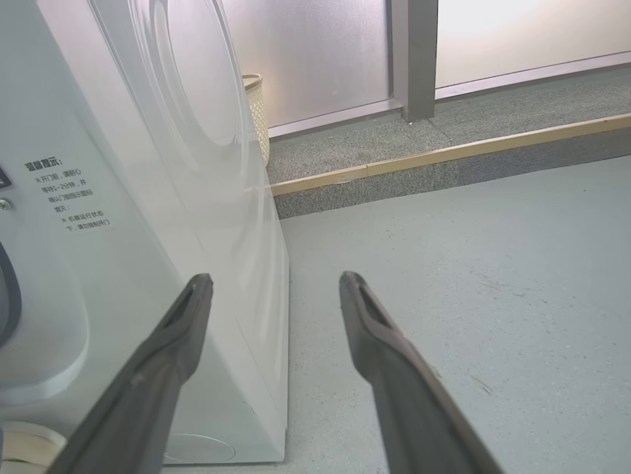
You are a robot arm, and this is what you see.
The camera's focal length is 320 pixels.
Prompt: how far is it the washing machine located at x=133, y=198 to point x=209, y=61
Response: ~26.0 cm.

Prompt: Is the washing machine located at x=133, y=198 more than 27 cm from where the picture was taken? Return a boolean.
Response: False

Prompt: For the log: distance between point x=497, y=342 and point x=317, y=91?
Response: ~88.1 cm.

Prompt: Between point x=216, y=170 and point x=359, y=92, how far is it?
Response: ~90.0 cm.

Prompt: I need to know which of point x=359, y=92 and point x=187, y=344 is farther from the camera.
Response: Point x=359, y=92.

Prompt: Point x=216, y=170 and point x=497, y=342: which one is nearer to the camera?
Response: Point x=216, y=170.

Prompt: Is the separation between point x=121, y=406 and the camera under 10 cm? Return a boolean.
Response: True

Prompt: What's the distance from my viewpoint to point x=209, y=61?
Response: ~36.7 cm.

